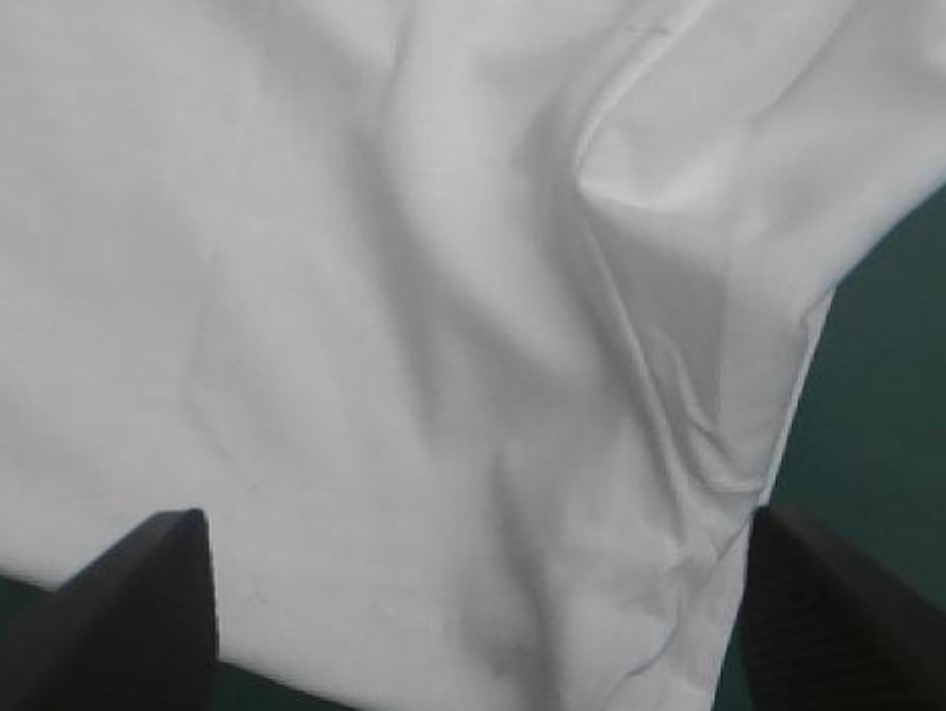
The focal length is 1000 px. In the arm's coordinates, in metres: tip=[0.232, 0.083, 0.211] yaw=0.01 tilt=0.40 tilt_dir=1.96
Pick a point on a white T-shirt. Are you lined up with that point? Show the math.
White T-shirt: at (396, 222)
Where the gripper would land: (542, 457)
Error right in the picture ≈ -0.038 m
Error up in the picture ≈ 0.057 m
Picture right, in the arm's axes = (cos(yaw), sin(yaw)) = (cos(0.01), sin(0.01)) = (1.000, 0.010)
Picture up, in the arm's axes = (-sin(yaw), cos(yaw)) = (-0.010, 1.000)
Move = error right × picture right + error up × picture up = -0.038 × (1.000, 0.010) + 0.057 × (-0.010, 1.000) = (-0.039, 0.057) m
Target = tip + move = (0.232, 0.083) + (-0.039, 0.057) = (0.193, 0.140) m
Length of the move = √((-0.039)² + 0.057²) = 0.069 m
Lined up (within 0.02 m)? 0.069 ≥ 0.02, so no
